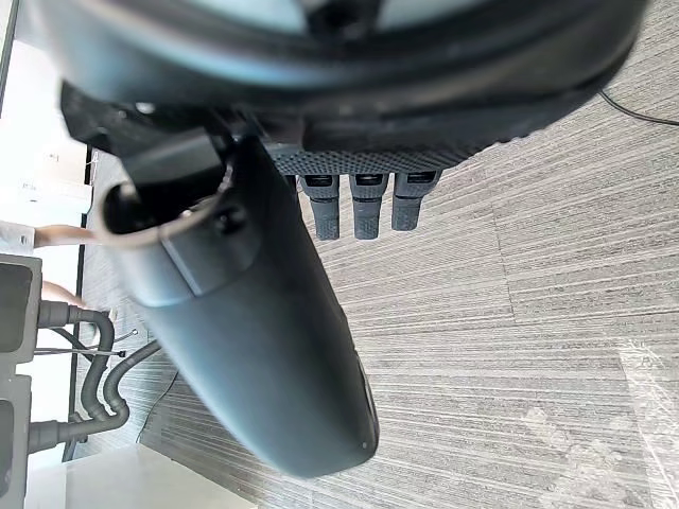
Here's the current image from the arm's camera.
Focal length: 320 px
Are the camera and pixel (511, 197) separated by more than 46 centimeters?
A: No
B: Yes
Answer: B
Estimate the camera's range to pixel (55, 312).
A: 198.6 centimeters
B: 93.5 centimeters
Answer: B
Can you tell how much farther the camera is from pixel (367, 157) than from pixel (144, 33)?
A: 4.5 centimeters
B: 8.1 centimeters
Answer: A
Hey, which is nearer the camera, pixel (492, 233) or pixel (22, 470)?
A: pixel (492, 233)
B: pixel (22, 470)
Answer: A
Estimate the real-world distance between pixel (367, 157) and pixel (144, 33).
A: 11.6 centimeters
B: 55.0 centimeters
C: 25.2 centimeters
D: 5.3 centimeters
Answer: D
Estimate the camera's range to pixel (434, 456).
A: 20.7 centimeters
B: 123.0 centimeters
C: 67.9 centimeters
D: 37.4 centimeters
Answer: C
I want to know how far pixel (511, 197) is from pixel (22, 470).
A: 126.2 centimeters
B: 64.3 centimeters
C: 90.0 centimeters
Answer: A
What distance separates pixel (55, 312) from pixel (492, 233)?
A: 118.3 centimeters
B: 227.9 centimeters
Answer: A
